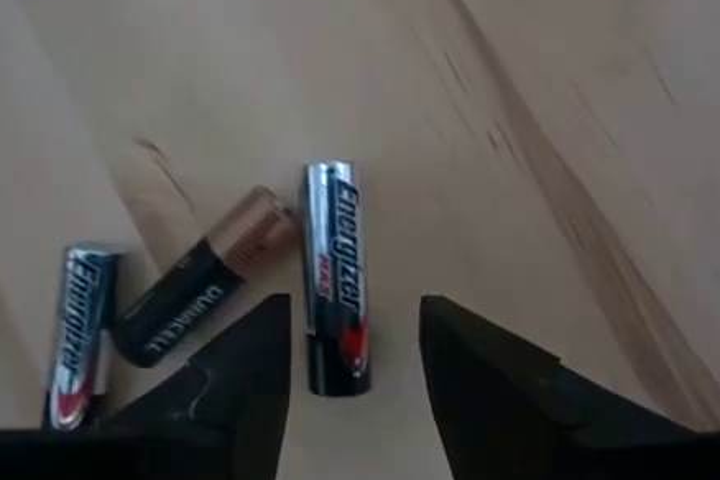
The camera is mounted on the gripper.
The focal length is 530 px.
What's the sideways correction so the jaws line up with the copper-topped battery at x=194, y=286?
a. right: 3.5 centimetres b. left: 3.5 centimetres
b

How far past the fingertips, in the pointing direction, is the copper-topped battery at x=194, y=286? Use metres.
0.009 metres

